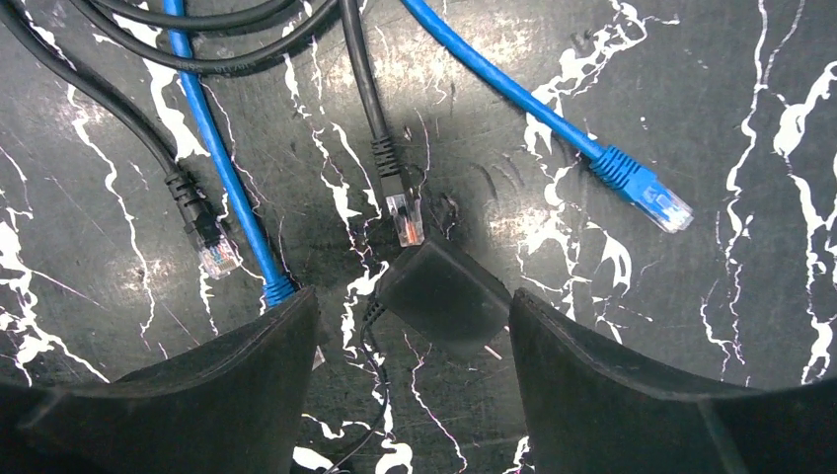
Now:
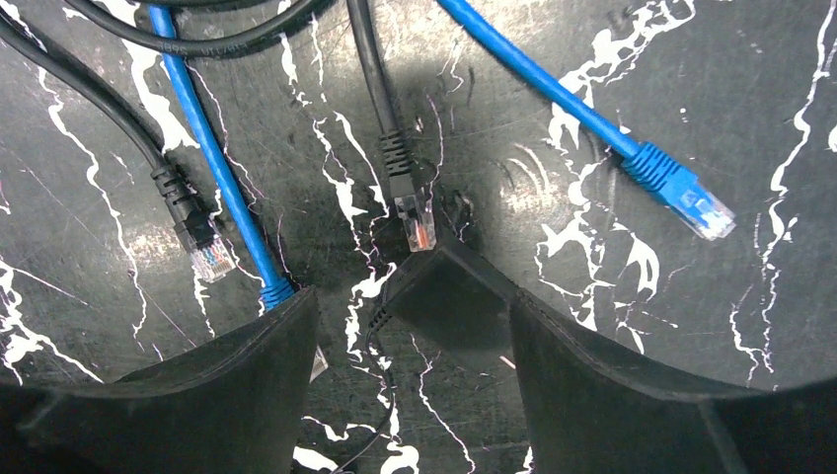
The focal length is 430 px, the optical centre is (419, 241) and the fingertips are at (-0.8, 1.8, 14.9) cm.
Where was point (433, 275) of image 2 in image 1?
[422, 267]
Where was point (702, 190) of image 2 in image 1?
[661, 187]
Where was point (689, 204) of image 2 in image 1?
[651, 200]
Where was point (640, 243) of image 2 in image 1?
[612, 240]
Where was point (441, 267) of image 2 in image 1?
[429, 260]
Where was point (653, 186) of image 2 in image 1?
[618, 184]
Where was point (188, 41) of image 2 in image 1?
[202, 61]
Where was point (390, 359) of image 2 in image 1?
[383, 355]
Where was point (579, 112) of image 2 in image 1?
[550, 119]
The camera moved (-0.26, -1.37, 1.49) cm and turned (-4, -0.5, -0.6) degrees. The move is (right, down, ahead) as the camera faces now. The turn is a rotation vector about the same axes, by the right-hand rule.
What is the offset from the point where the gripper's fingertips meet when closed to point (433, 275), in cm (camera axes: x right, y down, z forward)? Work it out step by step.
In image 1: (422, 267)
Lens distortion: small
With the camera's turn undone = (422, 267) rotated by (4, 0.5, 0.6) degrees = (426, 237)
Parallax in y = 237 - 275 = -38 px
Pixels from centre = 237 - 241 = -4 px
Depth = (focal length * move down - pixels from centre * move ahead) / parallax = (430 * (-1.37) - (-4) * 1.49) / (-38) = (-589.1 - (-5.96)) / (-38) = -583.14 / (-38) = 15.3 cm
Right of the camera = (x - centre x) * depth / focal length = (433 - 419) * 15.3 / 430 = 0.5 cm
Down from the camera = (y - centre y) * depth / focal length = (275 - 241) * 15.3 / 430 = 1.2 cm
Offset = (right, down, depth) - fingertips = (0.5, 1.2, 15.3) - (-0.8, 1.8, 14.9) = (1.3, -0.6, 0.4) cm
Is that point where the fingertips would close? maybe
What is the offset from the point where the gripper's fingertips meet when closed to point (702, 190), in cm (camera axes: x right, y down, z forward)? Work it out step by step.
In image 1: (661, 187)
Lens distortion: small
With the camera's turn undone = (661, 187) rotated by (4, 0.5, 0.6) degrees = (669, 158)
Parallax in x = 669 - 702 = -33 px
Pixels from centre = 669 - 419 = 250 px
Depth = (focal length * move right - pixels from centre * move ahead) / parallax = (430 * (-0.26) - 250 * 1.49) / (-33) = (-111.8 - 372.5) / (-33) = -484.3 / (-33) = 14.7 cm
Right of the camera = (x - centre x) * depth / focal length = (702 - 419) * 14.7 / 430 = 9.7 cm
Down from the camera = (y - centre y) * depth / focal length = (190 - 241) * 14.7 / 430 = -1.7 cm
Offset = (right, down, depth) - fingertips = (9.7, -1.7, 14.7) - (-0.8, 1.8, 14.9) = (10.5, -3.5, -0.2) cm
Is that point where the fingertips would close? no
